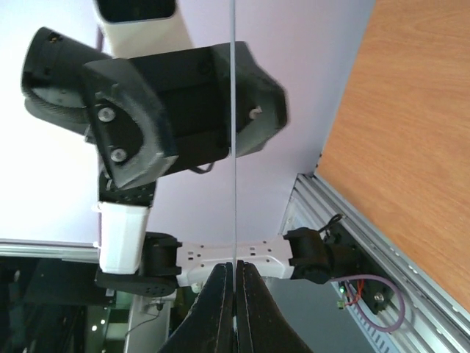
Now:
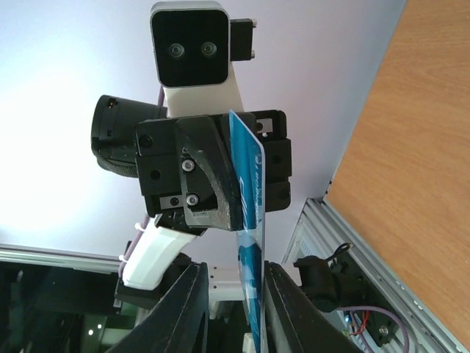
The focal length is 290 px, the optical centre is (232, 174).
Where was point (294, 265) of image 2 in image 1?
[284, 237]
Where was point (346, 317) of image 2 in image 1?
[341, 288]
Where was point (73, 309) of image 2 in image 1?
[64, 300]
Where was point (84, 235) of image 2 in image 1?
[69, 224]
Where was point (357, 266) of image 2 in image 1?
[350, 236]
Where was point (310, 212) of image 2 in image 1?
[301, 188]
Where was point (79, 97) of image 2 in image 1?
hidden
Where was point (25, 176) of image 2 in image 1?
[0, 164]
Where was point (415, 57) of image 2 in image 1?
[401, 13]
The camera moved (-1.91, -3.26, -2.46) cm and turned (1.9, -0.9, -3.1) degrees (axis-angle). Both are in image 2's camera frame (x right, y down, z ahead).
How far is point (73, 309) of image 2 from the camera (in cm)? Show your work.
Match in image 1: (64, 300)
Lens distortion: small
Without the rotation = (64, 300) rotated by (-1.9, 0.9, 3.1) degrees = (61, 301)
Parallax in x = 61 - 73 = -12 px
Pixels from centre = 61 - 232 = -171 px
Depth = (focal length · move right - pixels from centre · move ahead) / parallax = (290 · (-1.91) - (-171) · (-2.46)) / (-12) = (-553.9 - 420.66) / (-12) = -974.56 / (-12) = 81.2 cm
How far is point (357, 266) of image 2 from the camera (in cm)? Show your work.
Match in image 1: (350, 236)
Lens distortion: small
Without the rotation = (350, 236) rotated by (-1.9, 0.9, 3.1) degrees = (352, 253)
Parallax in y = 253 - 266 = -13 px
Pixels from centre = 253 - 174 = 79 px
Depth = (focal length · move down - pixels from centre · move ahead) / parallax = (290 · (-3.26) - 79 · (-2.46)) / (-13) = (-945.4 - (-194.34)) / (-13) = -751.06 / (-13) = 57.8 cm
